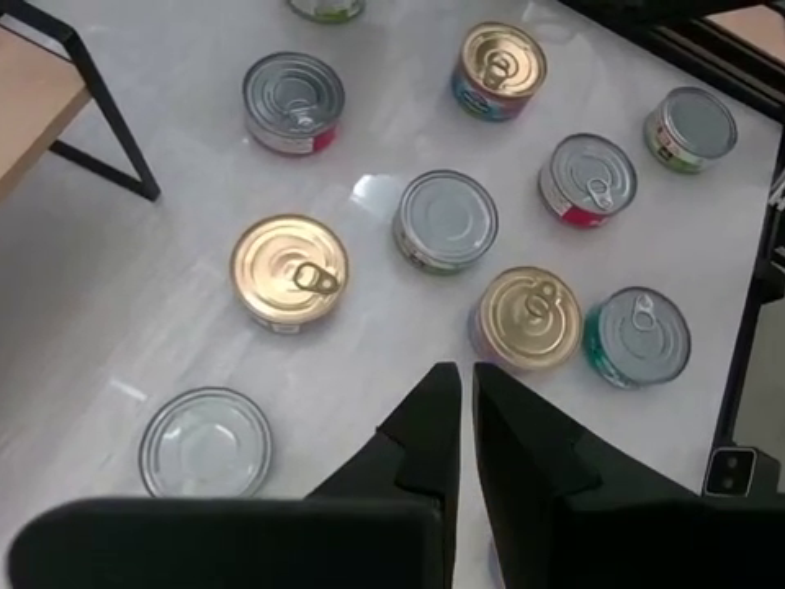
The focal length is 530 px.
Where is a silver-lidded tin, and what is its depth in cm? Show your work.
Location: (589, 177)
Opposite edges: (552, 156), (624, 206)
Apparent size = √((624 − 552)² + (206 − 156)²) = 88 px
Real size ≈ 8.2 cm
Distance = focal length × real size / apparent size = 530 × 8.2 / 88 = 49.4 cm
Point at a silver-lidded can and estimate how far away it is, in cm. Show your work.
Location: (447, 221)
Opposite edges: (407, 258), (480, 185)
Apparent size = √((480 − 407)² + (258 − 185)²) = 103 px
Real size ≈ 9.2 cm
Distance = focal length × real size / apparent size = 530 × 9.2 / 103 = 47.3 cm
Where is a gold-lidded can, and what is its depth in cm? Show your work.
Location: (291, 254)
Opposite edges: (255, 223), (324, 315)
Apparent size = √((324 − 255)² + (315 − 223)²) = 115 px
Real size ≈ 8.6 cm
Distance = focal length × real size / apparent size = 530 × 8.6 / 115 = 39.6 cm
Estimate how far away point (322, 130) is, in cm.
44.8
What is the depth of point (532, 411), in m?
0.081
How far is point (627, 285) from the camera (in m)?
0.502
